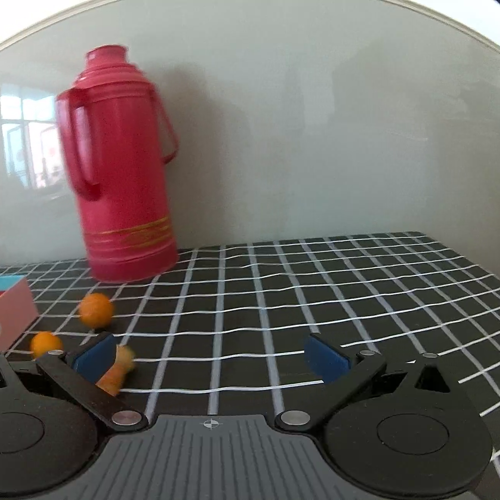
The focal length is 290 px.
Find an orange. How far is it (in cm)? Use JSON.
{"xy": [95, 308], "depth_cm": 28.4}
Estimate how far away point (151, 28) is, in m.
0.39
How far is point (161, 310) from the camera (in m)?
0.32
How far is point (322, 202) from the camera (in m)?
0.49
